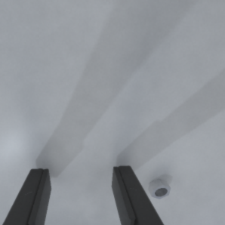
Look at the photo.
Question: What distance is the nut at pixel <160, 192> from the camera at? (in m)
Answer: 0.089 metres.

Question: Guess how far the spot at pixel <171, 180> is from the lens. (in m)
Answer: 0.090 metres.

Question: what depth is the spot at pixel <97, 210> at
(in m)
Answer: 0.088 metres.

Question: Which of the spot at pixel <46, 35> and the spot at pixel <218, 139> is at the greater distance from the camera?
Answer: The spot at pixel <218, 139>.

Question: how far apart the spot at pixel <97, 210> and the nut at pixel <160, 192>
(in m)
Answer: 0.039 metres.

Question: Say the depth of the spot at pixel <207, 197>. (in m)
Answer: 0.102 metres.

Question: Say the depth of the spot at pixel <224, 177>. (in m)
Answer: 0.098 metres.

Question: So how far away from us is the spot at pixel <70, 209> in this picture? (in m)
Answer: 0.083 metres.

